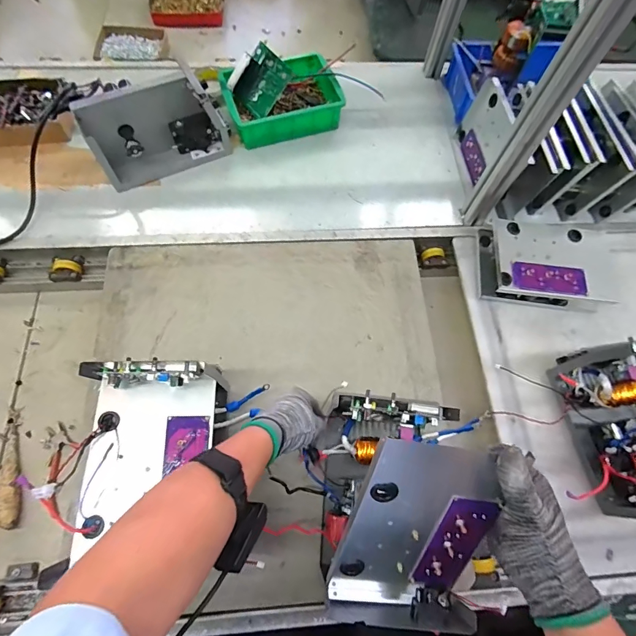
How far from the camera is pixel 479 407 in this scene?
73.3 centimetres

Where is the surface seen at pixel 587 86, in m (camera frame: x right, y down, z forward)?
(0.542, -0.465, 0.769)

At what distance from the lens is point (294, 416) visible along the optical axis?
0.47 metres

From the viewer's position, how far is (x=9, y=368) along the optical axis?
2.324 feet

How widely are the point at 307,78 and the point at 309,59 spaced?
0.137 feet

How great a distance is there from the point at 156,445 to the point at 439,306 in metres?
0.58

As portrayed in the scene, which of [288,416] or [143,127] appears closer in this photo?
[288,416]

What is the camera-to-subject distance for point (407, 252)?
2.506 feet

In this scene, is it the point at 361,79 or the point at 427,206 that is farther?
the point at 361,79

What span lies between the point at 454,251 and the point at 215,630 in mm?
743

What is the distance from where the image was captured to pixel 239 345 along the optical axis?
0.68 metres

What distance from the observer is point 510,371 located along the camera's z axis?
689 millimetres

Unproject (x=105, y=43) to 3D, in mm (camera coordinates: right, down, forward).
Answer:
(-560, -725, 1011)

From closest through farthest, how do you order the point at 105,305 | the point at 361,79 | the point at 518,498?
the point at 518,498 < the point at 105,305 < the point at 361,79

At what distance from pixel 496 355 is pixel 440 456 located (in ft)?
1.19

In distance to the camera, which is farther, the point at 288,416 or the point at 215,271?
the point at 215,271

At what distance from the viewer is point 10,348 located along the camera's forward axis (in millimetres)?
721

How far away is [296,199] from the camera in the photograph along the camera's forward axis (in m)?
0.80

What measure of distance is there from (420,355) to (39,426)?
68.8 centimetres

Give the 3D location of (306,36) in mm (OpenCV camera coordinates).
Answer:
(-36, -850, 1157)

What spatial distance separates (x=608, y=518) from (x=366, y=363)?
43.9 cm

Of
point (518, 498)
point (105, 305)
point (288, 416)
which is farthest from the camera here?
point (105, 305)

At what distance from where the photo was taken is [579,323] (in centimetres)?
72.8
